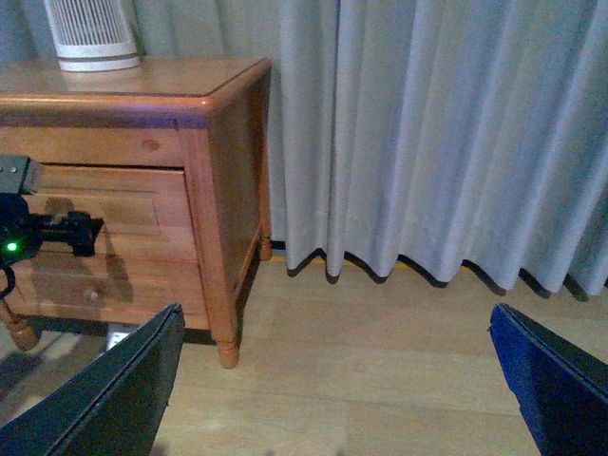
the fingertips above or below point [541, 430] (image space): above
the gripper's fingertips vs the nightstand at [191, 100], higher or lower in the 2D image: lower
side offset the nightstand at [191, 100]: left 13.9 centimeters
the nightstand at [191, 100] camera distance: 43.3 centimeters
